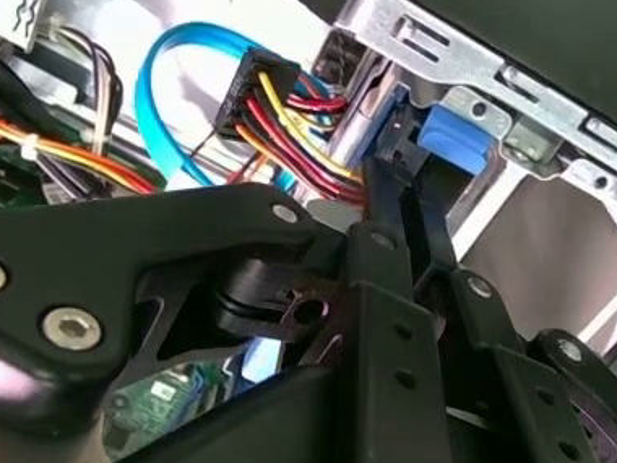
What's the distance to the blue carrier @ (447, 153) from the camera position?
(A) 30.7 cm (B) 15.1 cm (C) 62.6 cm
(B)
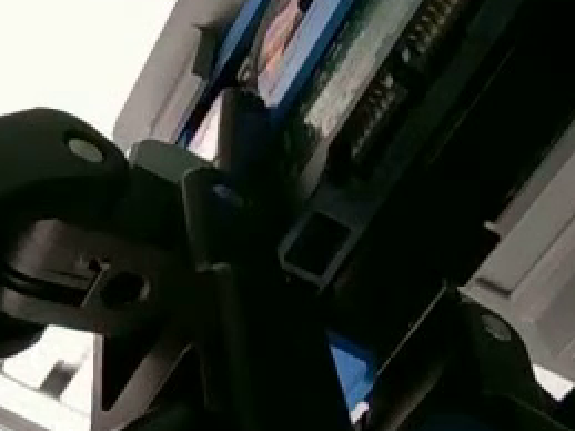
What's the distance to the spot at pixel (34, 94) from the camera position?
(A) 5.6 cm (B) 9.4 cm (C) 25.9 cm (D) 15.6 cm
(C)
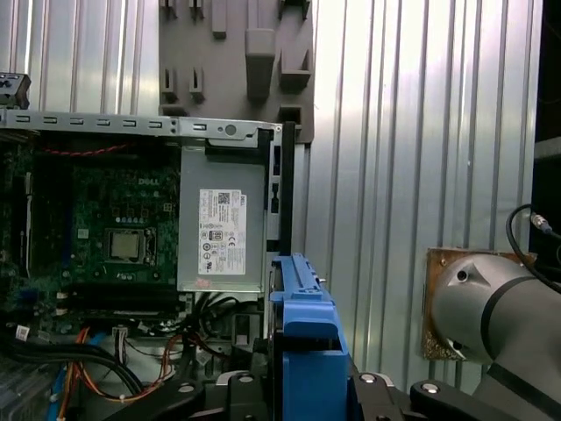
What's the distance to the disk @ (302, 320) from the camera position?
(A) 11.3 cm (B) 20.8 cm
(A)
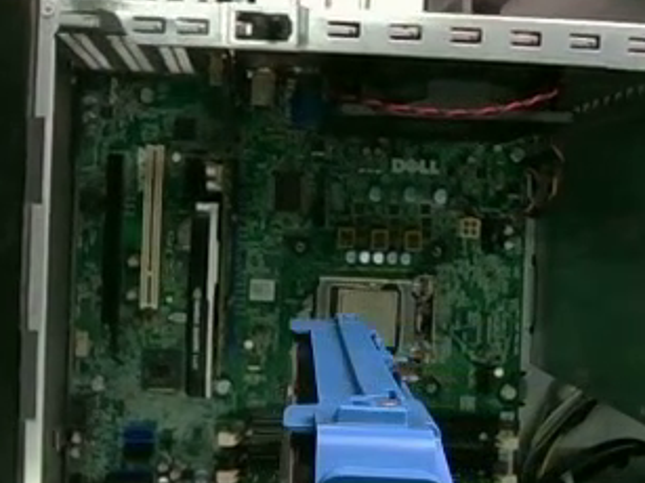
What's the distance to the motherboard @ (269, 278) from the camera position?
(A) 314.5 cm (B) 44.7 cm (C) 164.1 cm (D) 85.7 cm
(B)
